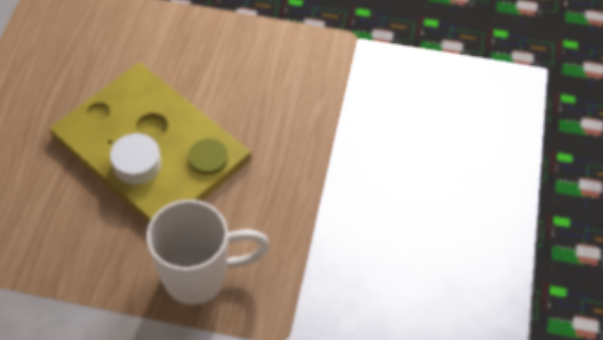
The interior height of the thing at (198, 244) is 78 mm.
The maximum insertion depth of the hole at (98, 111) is 7 mm.
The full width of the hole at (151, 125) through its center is 35 mm.
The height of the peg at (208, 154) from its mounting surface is 8 mm.
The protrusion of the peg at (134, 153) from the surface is 20 mm.
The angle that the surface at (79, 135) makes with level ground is 0 degrees.
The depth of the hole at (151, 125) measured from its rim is 10 mm.
